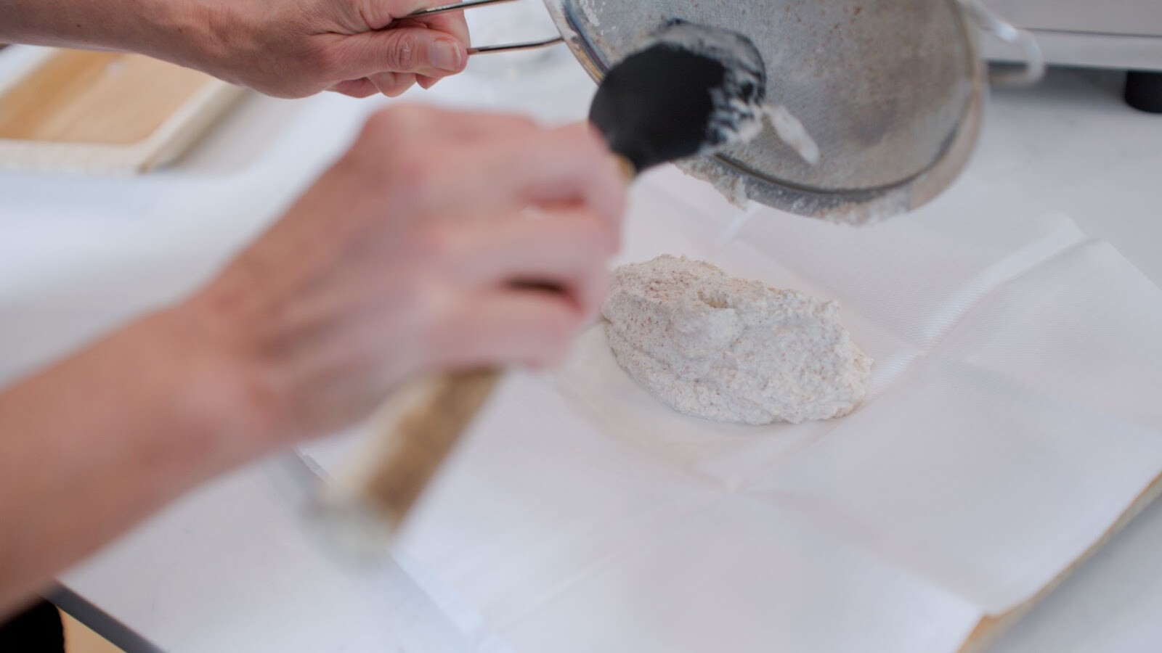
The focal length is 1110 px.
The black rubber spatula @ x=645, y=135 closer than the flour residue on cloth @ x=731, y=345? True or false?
True
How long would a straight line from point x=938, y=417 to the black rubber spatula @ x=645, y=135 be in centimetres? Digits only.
17.9
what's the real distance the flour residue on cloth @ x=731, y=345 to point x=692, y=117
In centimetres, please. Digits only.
13.1
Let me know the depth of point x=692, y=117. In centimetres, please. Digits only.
37.2
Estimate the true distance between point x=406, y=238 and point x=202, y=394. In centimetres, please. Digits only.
6.3
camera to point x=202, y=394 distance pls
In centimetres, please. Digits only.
27.3
